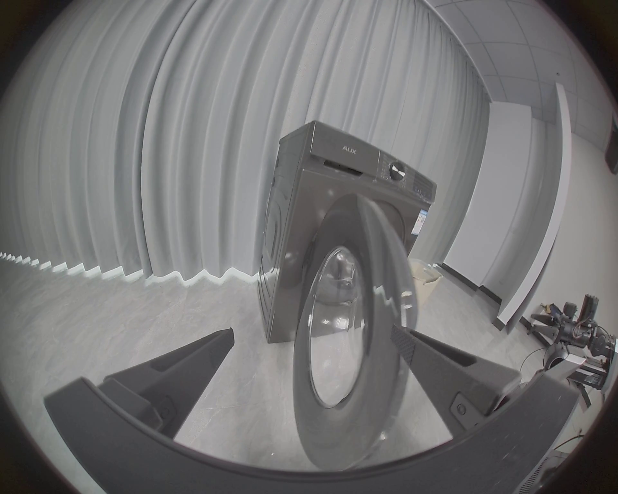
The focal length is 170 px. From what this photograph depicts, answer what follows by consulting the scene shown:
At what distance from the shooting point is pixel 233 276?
1.041 meters

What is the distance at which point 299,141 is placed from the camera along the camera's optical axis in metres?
0.404

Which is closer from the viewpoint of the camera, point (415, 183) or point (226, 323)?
point (415, 183)

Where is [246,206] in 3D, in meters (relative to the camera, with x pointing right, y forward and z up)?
(-0.334, 0.864, 0.214)

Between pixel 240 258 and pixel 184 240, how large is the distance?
0.348m

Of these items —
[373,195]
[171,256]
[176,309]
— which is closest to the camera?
[373,195]

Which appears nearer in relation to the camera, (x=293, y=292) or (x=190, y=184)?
(x=293, y=292)

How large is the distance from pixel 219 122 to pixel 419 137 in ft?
4.623

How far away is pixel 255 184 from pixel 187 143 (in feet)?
1.290

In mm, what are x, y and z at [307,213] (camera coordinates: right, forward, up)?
(0, 441, 89)

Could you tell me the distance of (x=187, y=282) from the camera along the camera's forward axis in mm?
867

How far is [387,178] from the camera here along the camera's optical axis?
46.1 cm

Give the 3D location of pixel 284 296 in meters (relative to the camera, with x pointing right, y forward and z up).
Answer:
(-0.079, 0.554, -0.172)

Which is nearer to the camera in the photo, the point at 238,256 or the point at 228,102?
the point at 228,102

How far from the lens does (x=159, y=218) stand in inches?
27.28

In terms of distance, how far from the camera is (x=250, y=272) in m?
1.043

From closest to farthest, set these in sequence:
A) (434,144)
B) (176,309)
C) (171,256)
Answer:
(176,309), (171,256), (434,144)

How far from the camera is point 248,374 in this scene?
528mm

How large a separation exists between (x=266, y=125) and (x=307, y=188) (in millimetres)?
556

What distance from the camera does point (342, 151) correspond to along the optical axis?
385 millimetres

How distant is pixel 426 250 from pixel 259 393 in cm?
223.0

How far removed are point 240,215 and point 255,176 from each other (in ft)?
0.757

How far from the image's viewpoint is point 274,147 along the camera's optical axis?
2.442 ft
